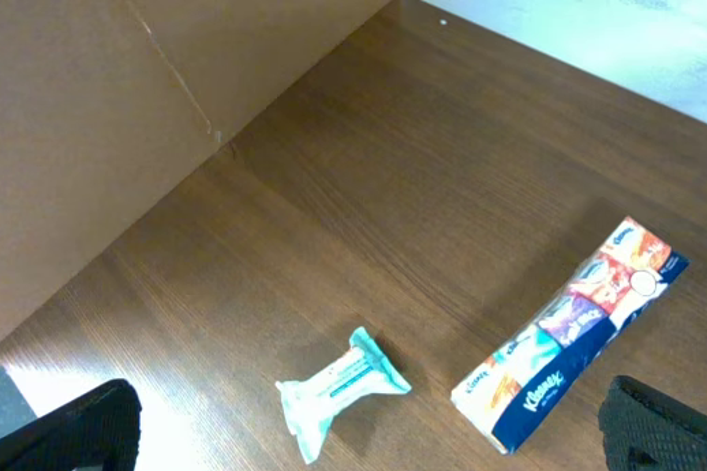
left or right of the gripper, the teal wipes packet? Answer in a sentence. Relative to my fingers, the teal wipes packet is on my left.
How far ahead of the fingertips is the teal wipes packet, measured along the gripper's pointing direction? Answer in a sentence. For the fingertips to be even with the teal wipes packet, the arm must advance 25.5cm.
